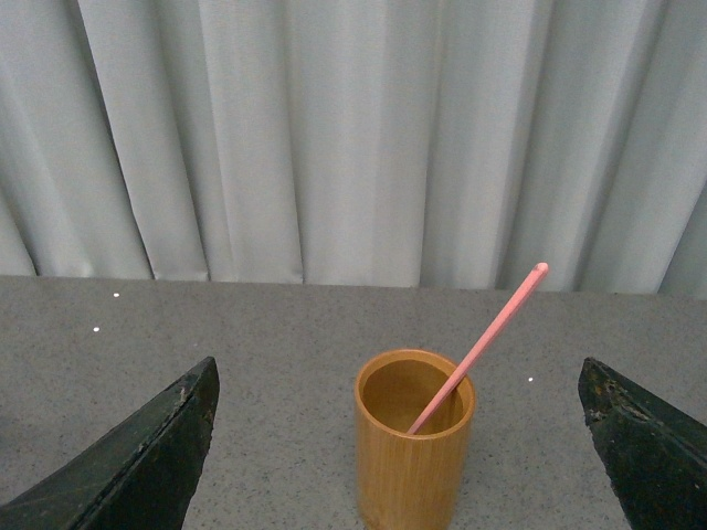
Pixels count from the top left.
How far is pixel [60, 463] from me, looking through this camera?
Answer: 0.396 meters
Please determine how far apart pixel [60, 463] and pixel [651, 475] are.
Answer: 0.472 meters
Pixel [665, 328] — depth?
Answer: 0.561 meters
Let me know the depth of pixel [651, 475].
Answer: 0.079 meters
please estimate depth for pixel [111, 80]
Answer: 0.492 meters
